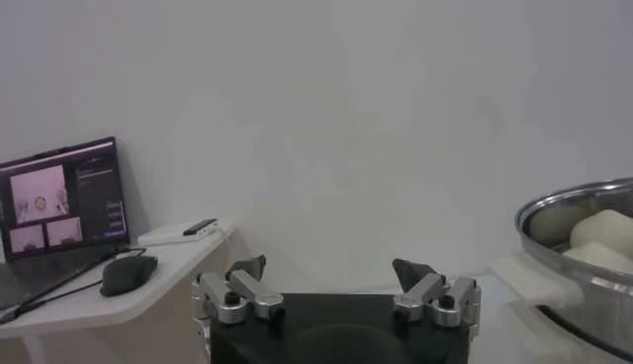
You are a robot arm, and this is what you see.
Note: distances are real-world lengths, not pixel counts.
The straight-line distance between the spot at pixel 488,146 and the spot at pixel 571,331 is 42 cm.
As the crow flies, the spot at pixel 24,43 to the spot at pixel 422,252 is 105 cm.
The spot at pixel 422,252 appears at a camera distance of 69 cm.
Looking through the camera, the spot at pixel 571,331 is about 29 cm away.
Between the spot at pixel 24,43 and the spot at pixel 556,259, the one that comes first in depth is the spot at pixel 556,259.
Going straight from the spot at pixel 249,30 to the spot at pixel 29,196 covers 68 cm.
